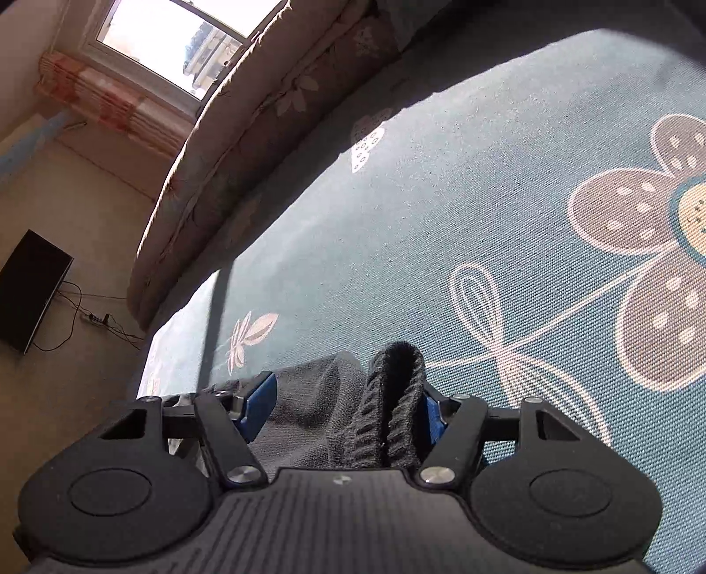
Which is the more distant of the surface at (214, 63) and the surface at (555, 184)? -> The surface at (214, 63)
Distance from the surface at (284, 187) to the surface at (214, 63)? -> About 2.296 metres
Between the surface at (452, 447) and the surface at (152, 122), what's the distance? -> About 2.824 metres
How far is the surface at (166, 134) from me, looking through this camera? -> About 2.070 metres
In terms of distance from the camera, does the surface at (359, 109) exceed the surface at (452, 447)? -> Yes
